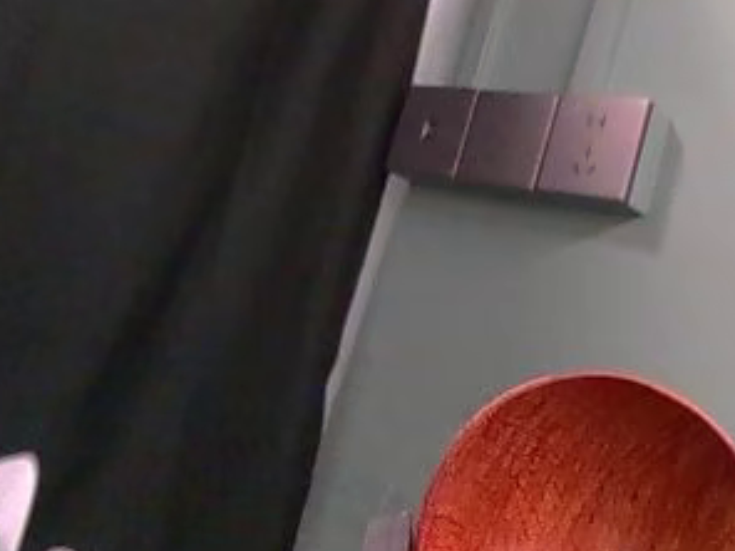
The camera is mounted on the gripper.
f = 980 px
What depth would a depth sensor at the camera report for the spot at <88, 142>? 81.2 centimetres
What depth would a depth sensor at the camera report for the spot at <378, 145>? 90.9 centimetres
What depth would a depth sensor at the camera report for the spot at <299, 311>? 89.4 centimetres
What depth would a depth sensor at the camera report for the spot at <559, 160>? 76.7 centimetres
